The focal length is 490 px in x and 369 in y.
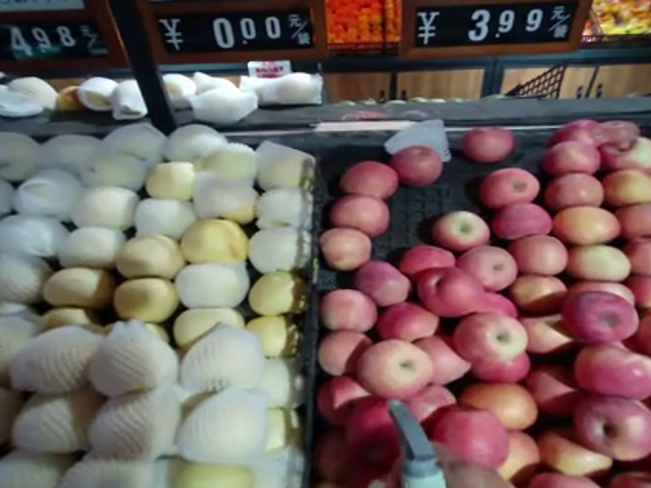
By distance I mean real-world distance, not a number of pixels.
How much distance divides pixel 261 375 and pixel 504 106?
0.912 m

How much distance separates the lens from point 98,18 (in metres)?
0.767

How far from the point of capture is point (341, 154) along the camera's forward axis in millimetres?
792

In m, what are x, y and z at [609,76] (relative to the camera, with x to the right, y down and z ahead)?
(1.843, -1.439, 3.121)

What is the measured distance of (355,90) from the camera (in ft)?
10.155

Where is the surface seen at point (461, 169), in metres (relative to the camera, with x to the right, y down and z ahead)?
(0.218, -0.159, 0.776)

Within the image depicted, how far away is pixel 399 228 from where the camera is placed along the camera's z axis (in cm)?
70.6

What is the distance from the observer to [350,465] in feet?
1.687

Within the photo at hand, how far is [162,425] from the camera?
50.9 cm

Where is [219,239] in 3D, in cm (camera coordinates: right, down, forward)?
(-13.6, -0.9, 62.9)

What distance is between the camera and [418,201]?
0.717 m

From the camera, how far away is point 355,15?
2938mm

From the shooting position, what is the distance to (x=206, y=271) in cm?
62.1

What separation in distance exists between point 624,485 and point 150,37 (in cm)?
98.2
